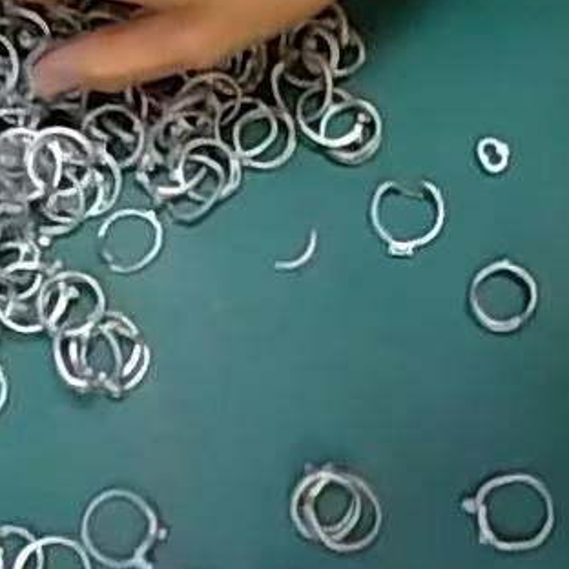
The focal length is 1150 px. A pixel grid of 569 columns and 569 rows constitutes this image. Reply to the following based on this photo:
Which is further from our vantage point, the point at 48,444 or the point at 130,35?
the point at 48,444

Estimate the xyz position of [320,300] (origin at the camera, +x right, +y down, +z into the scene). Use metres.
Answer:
(0.011, 0.005, 0.346)

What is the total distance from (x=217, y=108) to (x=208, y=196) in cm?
2.7

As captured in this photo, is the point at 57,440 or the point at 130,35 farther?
the point at 57,440

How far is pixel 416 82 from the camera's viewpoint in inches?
14.10

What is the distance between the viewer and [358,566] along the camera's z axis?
323 mm

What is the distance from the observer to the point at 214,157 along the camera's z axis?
0.354 m

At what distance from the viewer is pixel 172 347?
13.56 inches

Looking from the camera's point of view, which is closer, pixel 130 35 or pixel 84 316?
pixel 130 35

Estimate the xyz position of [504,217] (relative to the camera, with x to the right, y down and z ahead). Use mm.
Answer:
(66, -20, 344)

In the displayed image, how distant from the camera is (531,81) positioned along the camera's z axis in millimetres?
360

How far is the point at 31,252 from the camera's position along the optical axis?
351 mm

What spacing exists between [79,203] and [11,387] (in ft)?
0.193

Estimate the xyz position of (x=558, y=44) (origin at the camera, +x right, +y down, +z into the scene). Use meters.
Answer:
(0.088, -0.077, 0.364)

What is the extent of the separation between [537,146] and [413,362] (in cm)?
7.8

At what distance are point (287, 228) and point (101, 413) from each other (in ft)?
0.257

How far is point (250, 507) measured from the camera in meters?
0.331

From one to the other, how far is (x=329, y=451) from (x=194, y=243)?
7.5cm

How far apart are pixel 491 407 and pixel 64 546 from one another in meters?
0.129

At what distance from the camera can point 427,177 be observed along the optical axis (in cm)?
34.9

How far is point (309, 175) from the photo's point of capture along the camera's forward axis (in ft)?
1.163
